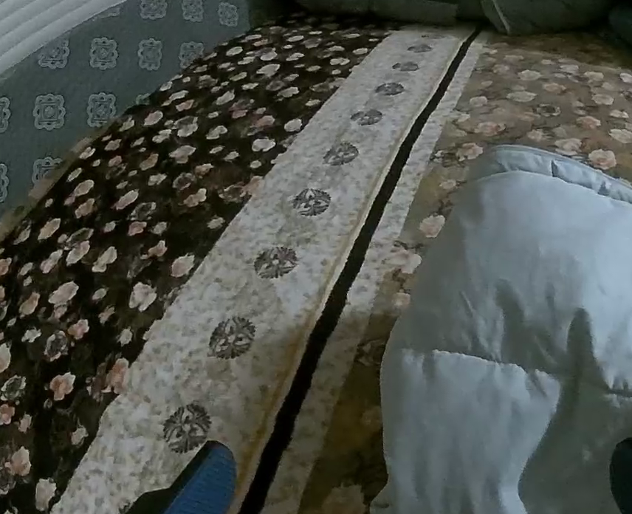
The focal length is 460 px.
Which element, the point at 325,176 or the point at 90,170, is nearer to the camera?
the point at 325,176

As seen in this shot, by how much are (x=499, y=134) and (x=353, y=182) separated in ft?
0.680

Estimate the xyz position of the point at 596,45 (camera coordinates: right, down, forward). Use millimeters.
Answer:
(560, -480, 764)

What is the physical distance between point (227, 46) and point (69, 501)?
0.994 metres

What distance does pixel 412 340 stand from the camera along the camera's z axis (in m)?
0.204

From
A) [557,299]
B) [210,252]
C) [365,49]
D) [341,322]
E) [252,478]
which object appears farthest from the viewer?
[365,49]

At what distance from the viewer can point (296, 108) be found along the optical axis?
27.57 inches

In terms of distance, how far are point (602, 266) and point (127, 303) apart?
0.433 metres

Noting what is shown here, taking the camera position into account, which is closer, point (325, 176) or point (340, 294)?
point (340, 294)

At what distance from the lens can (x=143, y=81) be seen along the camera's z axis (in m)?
0.867

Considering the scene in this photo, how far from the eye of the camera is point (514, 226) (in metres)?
0.207

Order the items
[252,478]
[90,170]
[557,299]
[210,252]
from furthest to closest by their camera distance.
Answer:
[90,170]
[210,252]
[252,478]
[557,299]

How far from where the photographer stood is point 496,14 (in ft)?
2.779

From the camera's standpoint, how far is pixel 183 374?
372 millimetres

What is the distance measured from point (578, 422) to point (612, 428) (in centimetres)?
1.4

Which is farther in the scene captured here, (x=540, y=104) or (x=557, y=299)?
(x=540, y=104)

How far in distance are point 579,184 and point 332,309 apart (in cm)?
23.1

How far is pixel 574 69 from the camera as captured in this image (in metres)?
0.677

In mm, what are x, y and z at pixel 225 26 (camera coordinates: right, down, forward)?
(-251, -575, 1030)

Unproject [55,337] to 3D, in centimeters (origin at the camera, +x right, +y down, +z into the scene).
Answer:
(-29.6, 7.5, 44.3)

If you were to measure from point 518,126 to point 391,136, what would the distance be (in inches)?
6.75

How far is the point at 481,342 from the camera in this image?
18.2 centimetres

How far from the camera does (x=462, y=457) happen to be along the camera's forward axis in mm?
163
